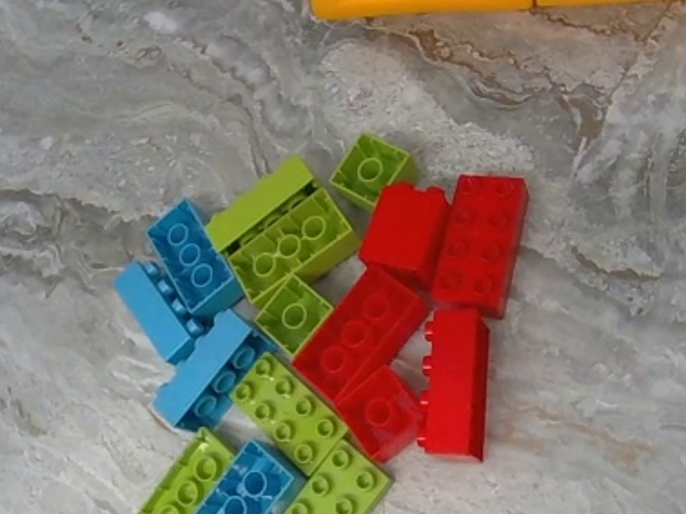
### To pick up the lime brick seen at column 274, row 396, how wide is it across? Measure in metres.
0.032 metres.

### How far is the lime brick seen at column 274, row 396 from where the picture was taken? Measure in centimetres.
36.0 centimetres.

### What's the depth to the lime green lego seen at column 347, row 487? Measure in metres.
0.333 metres.

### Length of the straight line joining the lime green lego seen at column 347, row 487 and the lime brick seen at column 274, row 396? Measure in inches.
2.4 inches.

